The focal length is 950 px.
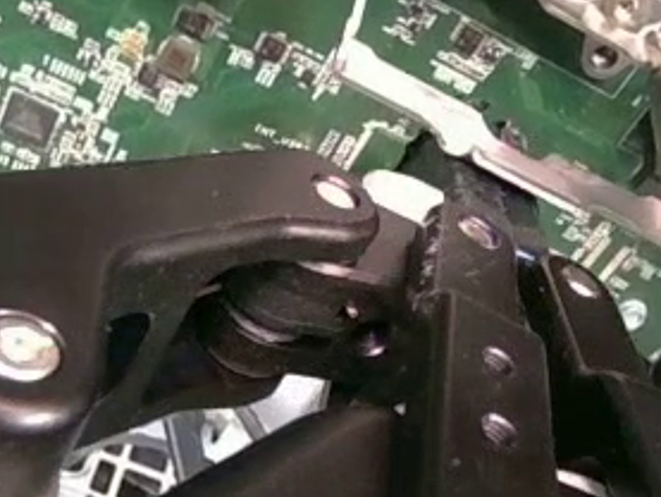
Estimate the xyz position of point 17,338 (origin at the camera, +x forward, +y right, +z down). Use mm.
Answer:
(73, -23, 7)

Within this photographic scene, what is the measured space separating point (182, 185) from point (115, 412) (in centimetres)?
2.4

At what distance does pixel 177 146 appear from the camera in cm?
21.3

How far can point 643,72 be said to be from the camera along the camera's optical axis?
0.19m

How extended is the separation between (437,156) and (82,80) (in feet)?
0.30

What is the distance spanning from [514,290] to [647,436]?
0.101ft

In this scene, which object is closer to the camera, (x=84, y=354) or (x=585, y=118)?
(x=84, y=354)

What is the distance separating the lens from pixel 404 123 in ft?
0.67

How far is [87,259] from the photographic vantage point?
0.08m

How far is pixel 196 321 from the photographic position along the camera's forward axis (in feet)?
0.36

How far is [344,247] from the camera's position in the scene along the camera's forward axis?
0.11 meters

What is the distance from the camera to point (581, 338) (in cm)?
11.3

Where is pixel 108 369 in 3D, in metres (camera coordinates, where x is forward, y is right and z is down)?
(0.096, -0.022, 0.012)

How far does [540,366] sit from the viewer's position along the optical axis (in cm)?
9.5

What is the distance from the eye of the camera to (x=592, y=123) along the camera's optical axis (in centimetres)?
20.1

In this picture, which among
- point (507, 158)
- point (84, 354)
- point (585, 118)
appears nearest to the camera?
point (84, 354)

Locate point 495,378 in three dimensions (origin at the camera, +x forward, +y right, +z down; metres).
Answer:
(0.089, 0.016, 0.012)

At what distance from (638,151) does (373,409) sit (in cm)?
13.7

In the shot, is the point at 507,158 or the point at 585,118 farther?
the point at 585,118

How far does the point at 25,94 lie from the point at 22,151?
15 mm

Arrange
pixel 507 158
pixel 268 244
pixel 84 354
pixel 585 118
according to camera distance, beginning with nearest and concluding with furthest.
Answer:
pixel 84 354 → pixel 268 244 → pixel 507 158 → pixel 585 118

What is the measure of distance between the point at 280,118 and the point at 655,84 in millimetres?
80
